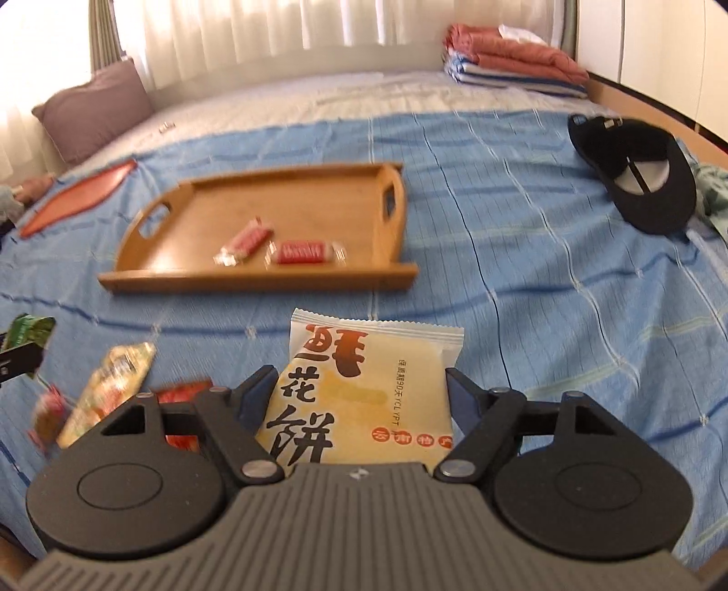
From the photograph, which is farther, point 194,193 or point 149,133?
point 149,133

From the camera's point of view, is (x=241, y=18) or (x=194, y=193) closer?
(x=194, y=193)

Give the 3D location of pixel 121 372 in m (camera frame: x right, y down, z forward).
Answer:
(-0.218, 0.075, 0.247)

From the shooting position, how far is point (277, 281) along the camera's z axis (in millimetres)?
313

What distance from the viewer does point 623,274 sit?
0.969 feet

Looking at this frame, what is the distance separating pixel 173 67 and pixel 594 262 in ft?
6.229

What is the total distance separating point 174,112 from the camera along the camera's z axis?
1240 millimetres

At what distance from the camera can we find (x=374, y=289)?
1.026ft

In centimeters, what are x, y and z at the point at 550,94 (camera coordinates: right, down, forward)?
(72.6, -74.9, 99.2)

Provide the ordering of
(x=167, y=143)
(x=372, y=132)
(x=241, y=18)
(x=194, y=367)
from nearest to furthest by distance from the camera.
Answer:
(x=194, y=367), (x=372, y=132), (x=167, y=143), (x=241, y=18)

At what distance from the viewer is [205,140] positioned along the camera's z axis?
749 millimetres

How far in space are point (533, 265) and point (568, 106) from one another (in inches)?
38.84

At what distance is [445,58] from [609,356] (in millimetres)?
1569

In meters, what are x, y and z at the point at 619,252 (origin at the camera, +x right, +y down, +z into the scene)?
(0.311, -0.046, 0.319)

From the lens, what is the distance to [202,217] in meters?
0.439

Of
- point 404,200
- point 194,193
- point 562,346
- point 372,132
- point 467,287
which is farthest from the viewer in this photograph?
point 372,132

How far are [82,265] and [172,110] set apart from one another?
133.1 cm

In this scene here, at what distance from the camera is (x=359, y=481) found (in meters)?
0.054

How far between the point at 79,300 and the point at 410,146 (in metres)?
0.581

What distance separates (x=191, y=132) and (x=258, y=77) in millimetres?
723

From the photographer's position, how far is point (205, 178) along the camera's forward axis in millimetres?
502

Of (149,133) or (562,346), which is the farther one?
(149,133)

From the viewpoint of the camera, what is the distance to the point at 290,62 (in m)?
1.312
